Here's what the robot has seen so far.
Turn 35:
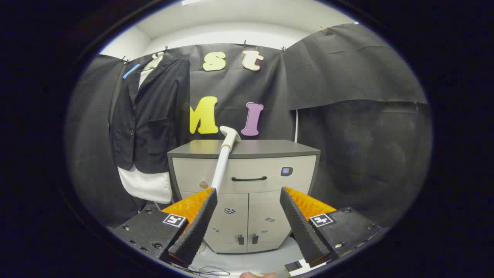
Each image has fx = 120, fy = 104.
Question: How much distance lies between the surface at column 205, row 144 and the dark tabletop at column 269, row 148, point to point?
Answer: 28.2 centimeters

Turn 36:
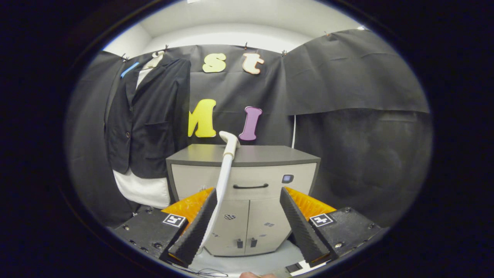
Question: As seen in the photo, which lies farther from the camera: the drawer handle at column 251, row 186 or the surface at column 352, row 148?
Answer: the surface at column 352, row 148

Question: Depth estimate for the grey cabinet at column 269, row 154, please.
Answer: 48.3 centimeters

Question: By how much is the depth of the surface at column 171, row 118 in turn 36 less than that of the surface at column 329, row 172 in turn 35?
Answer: 26.2 centimeters

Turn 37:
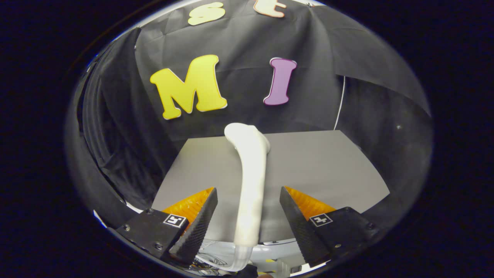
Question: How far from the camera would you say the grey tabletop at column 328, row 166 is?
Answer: 23.3 centimeters

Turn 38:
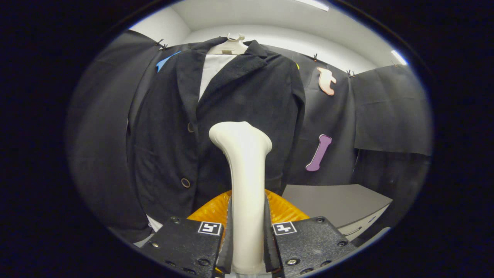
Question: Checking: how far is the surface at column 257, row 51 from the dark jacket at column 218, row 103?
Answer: 20.4 centimeters

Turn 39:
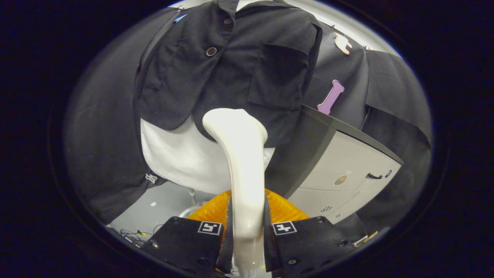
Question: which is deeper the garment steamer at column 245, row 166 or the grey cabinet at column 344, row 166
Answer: the grey cabinet

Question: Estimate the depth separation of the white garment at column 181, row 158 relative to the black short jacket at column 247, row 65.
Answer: 4.8 centimeters

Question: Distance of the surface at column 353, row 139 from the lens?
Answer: 17.5 centimeters

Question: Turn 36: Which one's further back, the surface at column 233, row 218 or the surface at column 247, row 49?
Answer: the surface at column 247, row 49

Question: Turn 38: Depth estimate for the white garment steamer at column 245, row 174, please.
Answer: 12.0 centimeters

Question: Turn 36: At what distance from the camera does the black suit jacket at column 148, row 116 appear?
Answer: 35.6 centimeters

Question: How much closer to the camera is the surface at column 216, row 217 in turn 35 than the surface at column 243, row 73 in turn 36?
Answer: 48.3 centimeters

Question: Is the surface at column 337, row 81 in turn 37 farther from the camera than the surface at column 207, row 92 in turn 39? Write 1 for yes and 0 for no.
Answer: 1

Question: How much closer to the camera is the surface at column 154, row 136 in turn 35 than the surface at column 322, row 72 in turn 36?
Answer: 15.5 centimeters

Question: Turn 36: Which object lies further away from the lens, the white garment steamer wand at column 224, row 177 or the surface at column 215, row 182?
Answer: the surface at column 215, row 182

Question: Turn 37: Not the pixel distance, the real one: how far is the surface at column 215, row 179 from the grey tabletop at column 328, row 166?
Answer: 24.6 centimeters

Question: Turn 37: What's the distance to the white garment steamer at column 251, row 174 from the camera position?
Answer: 18.4 centimeters

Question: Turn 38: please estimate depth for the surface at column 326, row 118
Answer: 74.2 centimeters

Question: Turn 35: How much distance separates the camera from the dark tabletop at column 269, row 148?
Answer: 45.7 centimeters

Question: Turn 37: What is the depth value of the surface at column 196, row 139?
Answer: 36.5 centimeters

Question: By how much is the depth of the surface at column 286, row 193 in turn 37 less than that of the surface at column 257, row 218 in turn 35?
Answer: 31.2 centimeters

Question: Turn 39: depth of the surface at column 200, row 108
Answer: 21.3 centimeters

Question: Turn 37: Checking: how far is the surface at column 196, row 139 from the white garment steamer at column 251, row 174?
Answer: 25.5 centimeters

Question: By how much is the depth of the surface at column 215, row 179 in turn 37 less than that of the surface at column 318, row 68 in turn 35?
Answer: 31.3 centimeters

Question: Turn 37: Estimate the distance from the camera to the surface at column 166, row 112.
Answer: 54.0 centimeters

